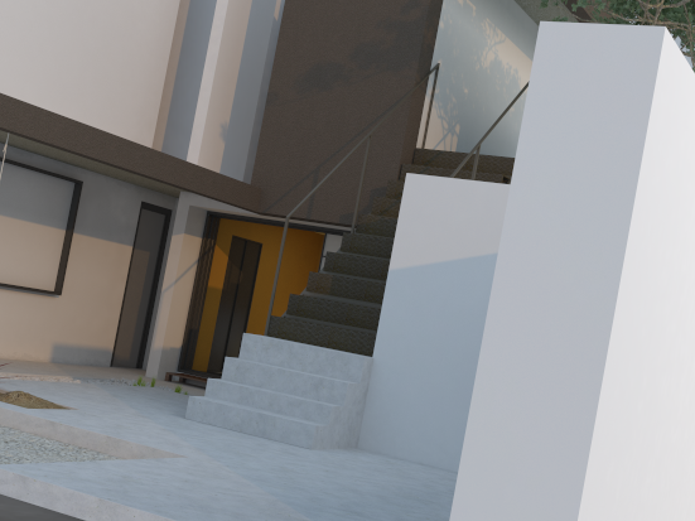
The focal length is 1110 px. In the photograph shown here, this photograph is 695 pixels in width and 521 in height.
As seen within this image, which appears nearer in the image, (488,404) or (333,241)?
(488,404)

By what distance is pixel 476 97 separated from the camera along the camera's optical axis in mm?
12934

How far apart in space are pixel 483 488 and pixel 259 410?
4584 millimetres

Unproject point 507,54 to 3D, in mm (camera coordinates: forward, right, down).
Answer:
(13611, 1956, -2504)

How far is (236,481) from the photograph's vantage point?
6.11 m

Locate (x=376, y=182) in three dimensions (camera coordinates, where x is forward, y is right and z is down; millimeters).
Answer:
(11530, 302, -806)

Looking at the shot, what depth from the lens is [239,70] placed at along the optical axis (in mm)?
13467

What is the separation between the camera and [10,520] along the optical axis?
24.7 ft

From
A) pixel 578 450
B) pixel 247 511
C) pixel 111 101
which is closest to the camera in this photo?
pixel 578 450

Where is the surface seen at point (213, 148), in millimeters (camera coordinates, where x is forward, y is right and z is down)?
(13233, -1572, -1320)

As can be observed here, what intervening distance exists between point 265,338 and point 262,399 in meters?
0.68

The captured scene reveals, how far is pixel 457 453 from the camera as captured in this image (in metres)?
8.46

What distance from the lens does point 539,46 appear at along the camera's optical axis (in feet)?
14.1

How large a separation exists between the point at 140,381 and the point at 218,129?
333cm

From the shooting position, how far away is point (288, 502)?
5.72m

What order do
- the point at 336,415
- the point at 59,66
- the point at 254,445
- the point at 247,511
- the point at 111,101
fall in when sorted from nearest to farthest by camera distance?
the point at 247,511
the point at 254,445
the point at 336,415
the point at 59,66
the point at 111,101

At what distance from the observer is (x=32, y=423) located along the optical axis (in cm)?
731

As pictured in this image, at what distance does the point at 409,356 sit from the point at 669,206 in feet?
14.5

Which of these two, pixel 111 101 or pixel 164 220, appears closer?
pixel 111 101

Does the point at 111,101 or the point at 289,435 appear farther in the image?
the point at 111,101

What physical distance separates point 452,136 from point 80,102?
4116mm

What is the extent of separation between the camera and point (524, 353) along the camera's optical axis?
13.6 feet

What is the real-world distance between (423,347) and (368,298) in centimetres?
118
